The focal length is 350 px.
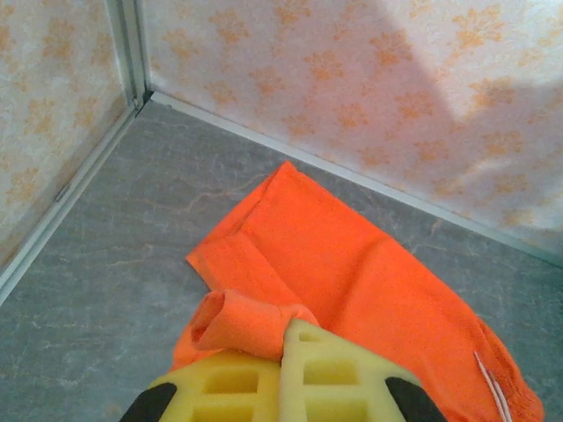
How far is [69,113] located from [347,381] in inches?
21.00

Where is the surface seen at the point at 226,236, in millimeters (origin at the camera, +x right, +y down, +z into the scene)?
(-73, 35, 499)

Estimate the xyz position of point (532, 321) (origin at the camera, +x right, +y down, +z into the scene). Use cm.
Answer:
(42.5, 18.2, 57.0)

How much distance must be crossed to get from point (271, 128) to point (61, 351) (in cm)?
44.8

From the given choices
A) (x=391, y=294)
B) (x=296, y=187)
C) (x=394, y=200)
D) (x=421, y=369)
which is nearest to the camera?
(x=421, y=369)

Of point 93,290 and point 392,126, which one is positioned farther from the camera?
point 392,126

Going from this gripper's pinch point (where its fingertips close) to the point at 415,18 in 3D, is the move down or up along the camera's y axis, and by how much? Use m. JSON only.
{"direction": "up", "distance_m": 0.259}

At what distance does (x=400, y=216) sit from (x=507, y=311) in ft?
0.756

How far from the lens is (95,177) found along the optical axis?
0.504 m

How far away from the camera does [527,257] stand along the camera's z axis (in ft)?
2.068

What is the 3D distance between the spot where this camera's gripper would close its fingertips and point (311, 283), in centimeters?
40.5

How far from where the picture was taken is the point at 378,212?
596mm

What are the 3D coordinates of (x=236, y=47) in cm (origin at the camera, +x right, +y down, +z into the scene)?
(-6.0, -23.9, 50.2)

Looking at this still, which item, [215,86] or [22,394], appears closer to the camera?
[22,394]

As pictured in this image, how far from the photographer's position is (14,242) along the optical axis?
444 mm

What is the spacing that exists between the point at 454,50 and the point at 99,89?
497 millimetres

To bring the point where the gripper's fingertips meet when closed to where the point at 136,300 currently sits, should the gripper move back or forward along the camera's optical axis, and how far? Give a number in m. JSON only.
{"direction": "forward", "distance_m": 0.350}

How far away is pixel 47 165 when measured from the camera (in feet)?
1.547

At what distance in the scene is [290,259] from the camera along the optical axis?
1.648ft

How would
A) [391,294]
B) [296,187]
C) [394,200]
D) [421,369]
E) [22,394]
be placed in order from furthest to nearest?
[394,200], [296,187], [391,294], [421,369], [22,394]

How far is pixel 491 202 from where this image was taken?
1.991 feet

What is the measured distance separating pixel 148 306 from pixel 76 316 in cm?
8.4

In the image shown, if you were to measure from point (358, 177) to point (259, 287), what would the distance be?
0.941ft

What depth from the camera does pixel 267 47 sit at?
0.487 metres

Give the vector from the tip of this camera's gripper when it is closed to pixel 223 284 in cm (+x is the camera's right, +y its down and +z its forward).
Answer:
(-7.2, 6.2, 36.6)

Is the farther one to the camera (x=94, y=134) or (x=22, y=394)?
(x=94, y=134)

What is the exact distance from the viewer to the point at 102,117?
561mm
